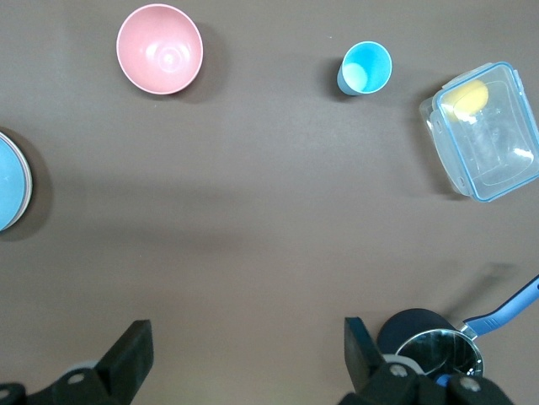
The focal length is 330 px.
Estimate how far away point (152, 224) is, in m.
0.605
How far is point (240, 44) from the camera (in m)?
0.561
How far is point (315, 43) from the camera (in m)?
0.565
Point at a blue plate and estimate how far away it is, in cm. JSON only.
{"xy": [15, 179], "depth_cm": 55.4}
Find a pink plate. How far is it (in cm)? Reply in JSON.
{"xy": [160, 41], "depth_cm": 54.6}
